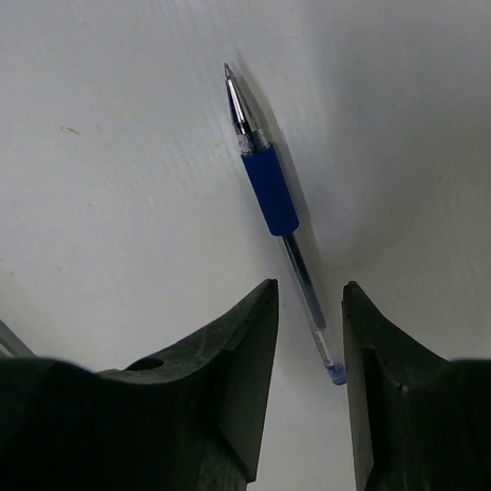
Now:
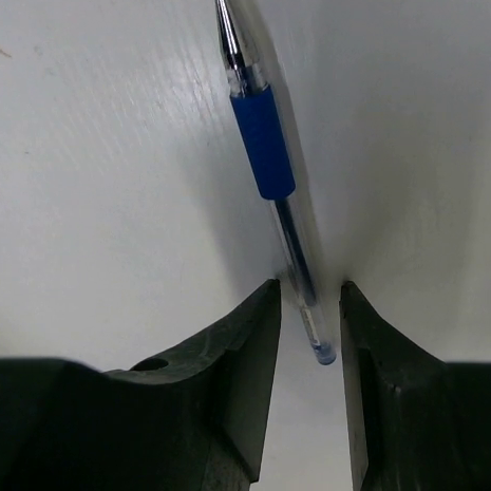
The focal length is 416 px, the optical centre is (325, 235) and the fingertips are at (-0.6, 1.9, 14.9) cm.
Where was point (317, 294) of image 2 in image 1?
[326, 316]
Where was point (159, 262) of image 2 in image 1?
[192, 289]
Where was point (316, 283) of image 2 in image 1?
[323, 305]
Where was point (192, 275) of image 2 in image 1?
[219, 300]
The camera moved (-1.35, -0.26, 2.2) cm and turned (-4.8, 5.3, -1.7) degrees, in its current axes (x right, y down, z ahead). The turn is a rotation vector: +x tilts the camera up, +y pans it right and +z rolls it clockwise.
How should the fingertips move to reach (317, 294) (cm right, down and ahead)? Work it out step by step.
In image 1: (326, 316)
Lens distortion: small
Corrected for the turn = (326, 316) rotated by (4.8, -5.3, 1.7) degrees = (286, 280)
Shift in x = 286 - 317 = -31 px
Pixels from centre = 286 - 325 = -39 px
Depth = (focal length · move right - pixels from centre · move ahead) / shift = (416 · (-1.35) - (-39) · 2.2) / (-31) = (-561.6 - (-85.8)) / (-31) = -475.8 / (-31) = 15.3 cm
Right of the camera = (x - centre x) · depth / focal length = (317 - 325) · 15.3 / 416 = -0.3 cm
Down from the camera = (y - centre y) · depth / focal length = (294 - 235) · 15.3 / 416 = 2.2 cm
Offset = (right, down, depth) - fingertips = (-0.3, 2.2, 15.3) - (-0.6, 1.9, 14.9) = (0.3, 0.3, 0.4) cm
Is that point where the fingertips would close? yes
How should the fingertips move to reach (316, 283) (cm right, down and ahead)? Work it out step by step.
In image 1: (323, 305)
Lens distortion: small
Corrected for the turn = (323, 305) rotated by (4.8, -5.3, 1.7) degrees = (283, 269)
Shift in x = 283 - 316 = -33 px
Pixels from centre = 283 - 325 = -42 px
Depth = (focal length · move right - pixels from centre · move ahead) / shift = (416 · (-1.35) - (-42) · 2.2) / (-33) = (-561.6 - (-92.4)) / (-33) = -469.2 / (-33) = 14.2 cm
Right of the camera = (x - centre x) · depth / focal length = (316 - 325) · 14.2 / 416 = -0.3 cm
Down from the camera = (y - centre y) · depth / focal length = (283 - 235) · 14.2 / 416 = 1.6 cm
Offset = (right, down, depth) - fingertips = (-0.3, 1.6, 14.2) - (-0.6, 1.9, 14.9) = (0.3, -0.3, -0.7) cm
Is that point where the fingertips would close? yes
